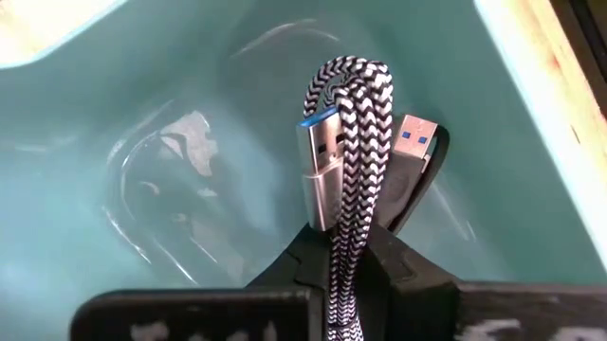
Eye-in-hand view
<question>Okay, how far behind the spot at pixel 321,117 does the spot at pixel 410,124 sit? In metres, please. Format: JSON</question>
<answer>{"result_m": 0.061}</answer>
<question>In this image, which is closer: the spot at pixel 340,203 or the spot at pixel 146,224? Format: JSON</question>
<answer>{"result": "spot at pixel 340,203"}</answer>
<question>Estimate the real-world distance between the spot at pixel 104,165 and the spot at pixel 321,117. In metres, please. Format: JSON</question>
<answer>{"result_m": 0.092}</answer>
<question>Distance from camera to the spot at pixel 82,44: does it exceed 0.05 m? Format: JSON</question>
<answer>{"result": true}</answer>
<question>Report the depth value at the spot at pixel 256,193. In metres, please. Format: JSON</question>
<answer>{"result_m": 0.125}</answer>
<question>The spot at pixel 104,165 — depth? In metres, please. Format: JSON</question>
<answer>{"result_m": 0.114}</answer>
